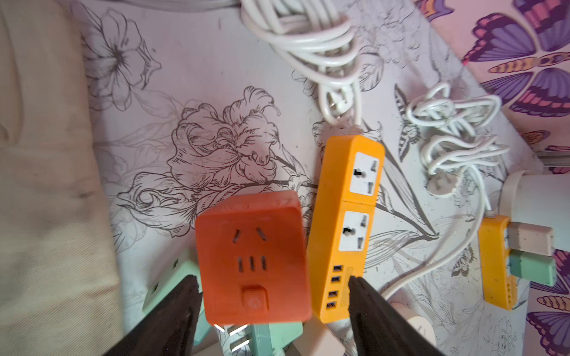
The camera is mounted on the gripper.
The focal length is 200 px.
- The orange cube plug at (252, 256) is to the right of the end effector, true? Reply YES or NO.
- NO
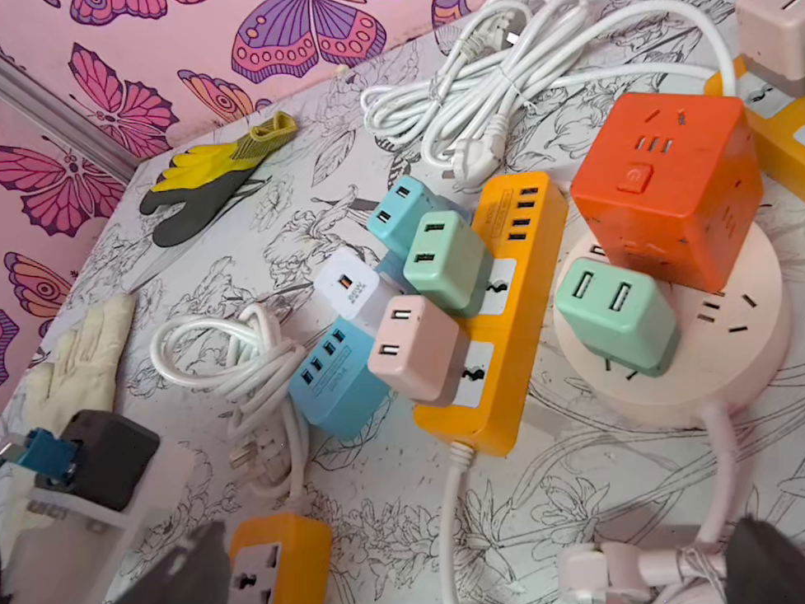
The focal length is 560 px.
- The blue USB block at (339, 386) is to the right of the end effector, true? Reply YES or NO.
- NO
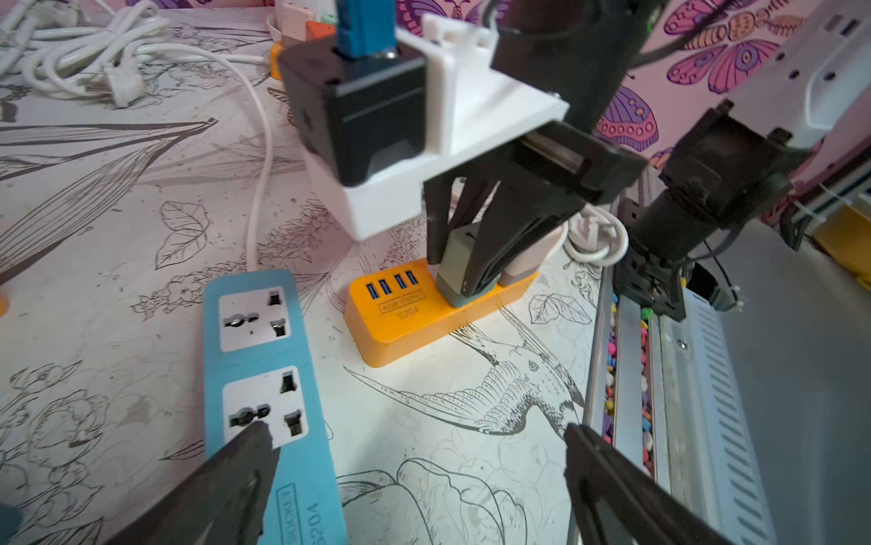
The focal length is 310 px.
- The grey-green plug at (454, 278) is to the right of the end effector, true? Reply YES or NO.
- YES
